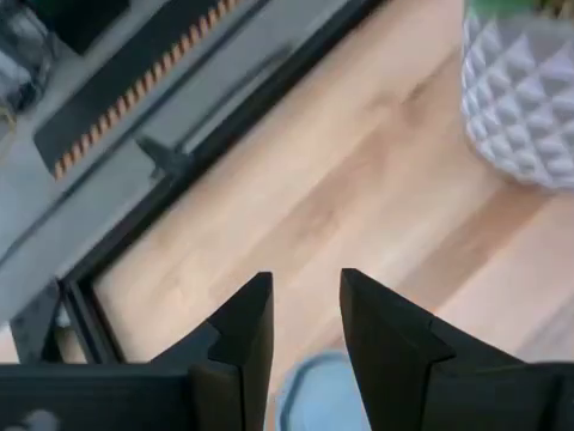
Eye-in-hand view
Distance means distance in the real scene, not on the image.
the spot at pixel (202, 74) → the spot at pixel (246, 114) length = 9.6 centimeters
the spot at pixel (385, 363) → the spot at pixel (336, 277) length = 21.2 centimeters
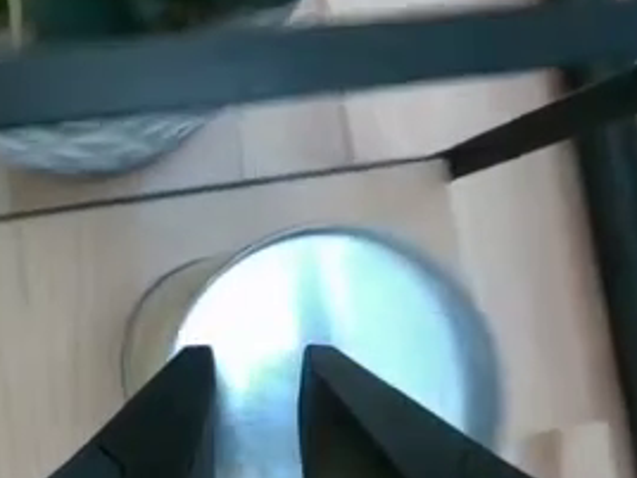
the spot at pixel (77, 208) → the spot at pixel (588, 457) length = 22.6 centimeters
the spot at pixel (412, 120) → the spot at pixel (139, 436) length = 25.8 centimeters
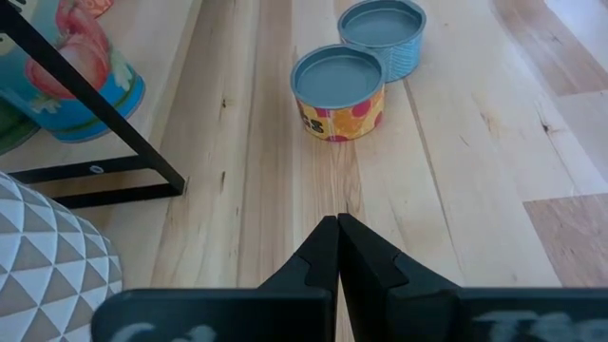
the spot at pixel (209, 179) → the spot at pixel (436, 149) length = 15.7 centimeters
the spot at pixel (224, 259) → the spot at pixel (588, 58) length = 29.0 centimeters
